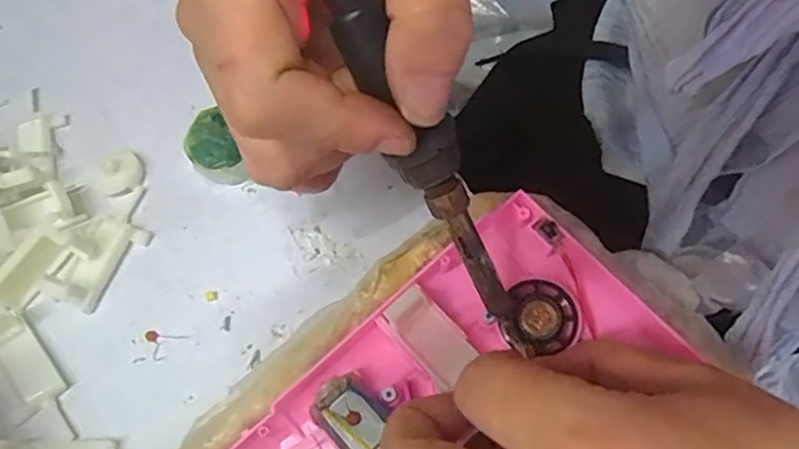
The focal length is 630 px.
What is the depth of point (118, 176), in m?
0.283
